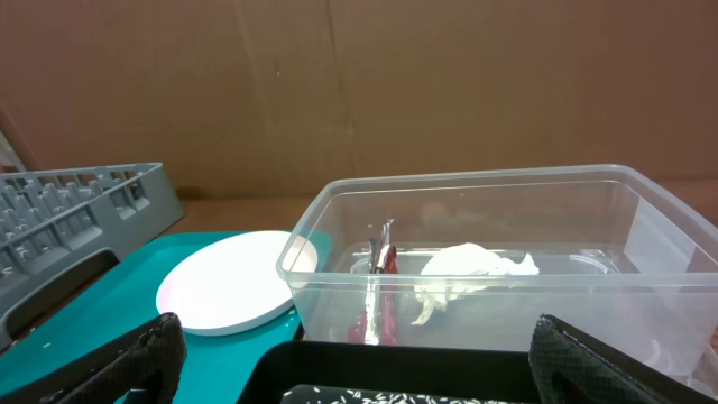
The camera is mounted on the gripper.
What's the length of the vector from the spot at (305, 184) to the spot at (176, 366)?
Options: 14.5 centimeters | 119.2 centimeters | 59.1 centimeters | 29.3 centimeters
59.1 centimeters

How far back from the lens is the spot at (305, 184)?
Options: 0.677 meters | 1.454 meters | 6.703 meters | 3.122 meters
0.677 meters

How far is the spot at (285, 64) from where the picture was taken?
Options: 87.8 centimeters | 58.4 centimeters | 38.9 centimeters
58.4 centimeters

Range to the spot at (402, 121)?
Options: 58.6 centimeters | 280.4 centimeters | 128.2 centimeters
58.6 centimeters

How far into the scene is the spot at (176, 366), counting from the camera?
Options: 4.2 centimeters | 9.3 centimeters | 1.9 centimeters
9.3 centimeters

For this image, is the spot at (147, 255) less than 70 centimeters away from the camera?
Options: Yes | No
Yes

